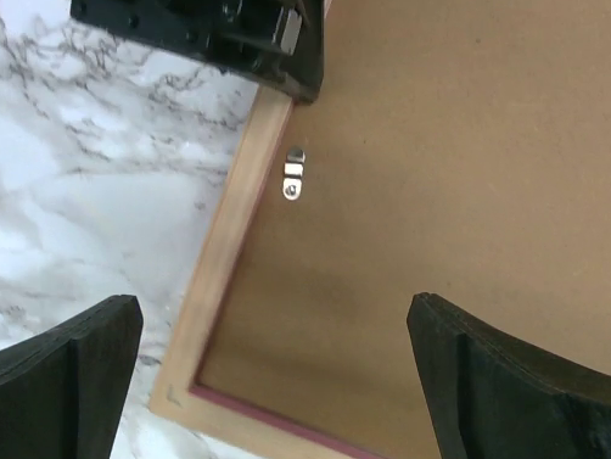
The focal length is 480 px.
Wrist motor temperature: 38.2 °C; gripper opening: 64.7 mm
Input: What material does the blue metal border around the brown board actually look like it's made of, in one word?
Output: Wood
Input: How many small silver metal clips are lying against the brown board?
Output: Just one
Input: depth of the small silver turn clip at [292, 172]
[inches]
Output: The scene depth at the small silver turn clip at [292, 172] is 8.5 in.
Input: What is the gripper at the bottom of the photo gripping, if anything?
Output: Nothing, it's open
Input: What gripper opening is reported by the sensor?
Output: The gripper opening is reported as 64.7 mm.
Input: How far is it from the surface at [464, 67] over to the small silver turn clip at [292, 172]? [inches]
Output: Measured point to point, the surface at [464, 67] and the small silver turn clip at [292, 172] are 3.4 in apart.
